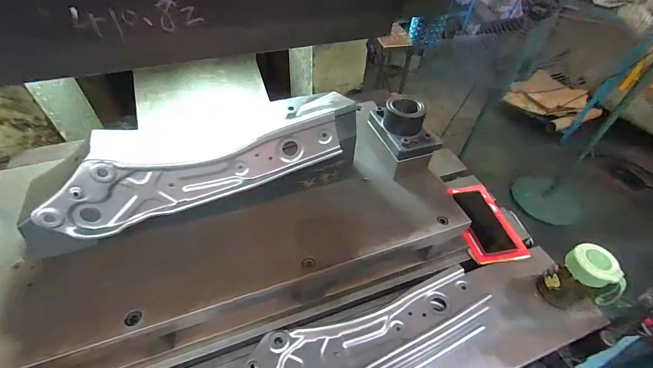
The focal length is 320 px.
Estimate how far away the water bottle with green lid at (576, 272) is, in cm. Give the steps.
Edges: (536, 282), (626, 282)
Real size ≈ 15.5 cm
Apparent size = 626 - 536 = 90 px
Distance from the camera = focal length × real size / apparent size = 320 × 15.5 / 90 = 55.1 cm
